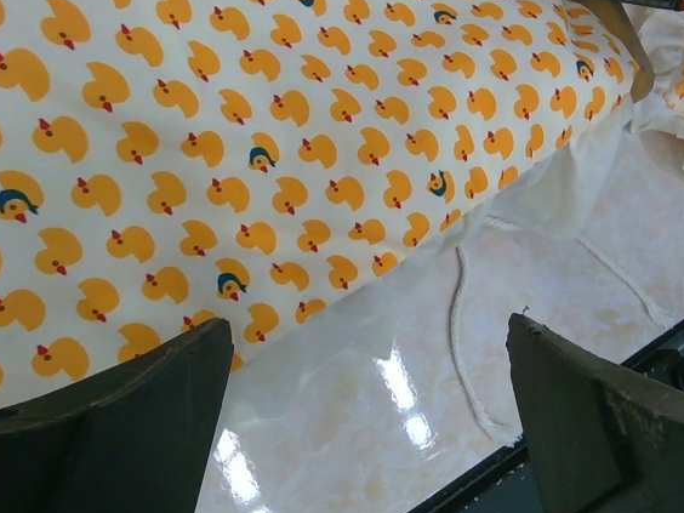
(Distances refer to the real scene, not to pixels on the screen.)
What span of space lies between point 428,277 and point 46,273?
0.813 feet

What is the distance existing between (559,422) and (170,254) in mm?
148

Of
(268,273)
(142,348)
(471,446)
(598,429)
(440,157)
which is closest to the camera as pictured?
(598,429)

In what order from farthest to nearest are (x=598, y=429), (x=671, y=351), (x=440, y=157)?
1. (x=671, y=351)
2. (x=440, y=157)
3. (x=598, y=429)

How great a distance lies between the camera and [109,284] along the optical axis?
0.177 meters

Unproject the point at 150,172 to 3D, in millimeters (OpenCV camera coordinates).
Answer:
(-73, -32, 184)

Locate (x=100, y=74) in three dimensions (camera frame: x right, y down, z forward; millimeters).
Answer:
(-85, -64, 170)

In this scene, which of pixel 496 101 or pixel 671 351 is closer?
pixel 496 101

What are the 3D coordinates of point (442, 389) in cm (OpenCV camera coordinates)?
(7.4, 9.8, 34.4)

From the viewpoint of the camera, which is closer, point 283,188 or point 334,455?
point 283,188

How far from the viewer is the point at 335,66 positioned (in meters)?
0.216

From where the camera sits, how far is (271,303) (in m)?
0.198

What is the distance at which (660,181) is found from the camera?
0.447m

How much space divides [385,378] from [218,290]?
0.176m

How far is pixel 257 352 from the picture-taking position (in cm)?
19.6

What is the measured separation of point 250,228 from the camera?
0.201m

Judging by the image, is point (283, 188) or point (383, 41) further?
point (383, 41)

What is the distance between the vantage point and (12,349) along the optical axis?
162 mm

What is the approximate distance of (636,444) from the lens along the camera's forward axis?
73mm

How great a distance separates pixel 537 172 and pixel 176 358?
0.830 ft

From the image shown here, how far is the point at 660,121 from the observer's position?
42.6cm

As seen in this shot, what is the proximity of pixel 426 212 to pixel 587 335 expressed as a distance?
256mm

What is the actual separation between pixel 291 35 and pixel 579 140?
0.544 feet
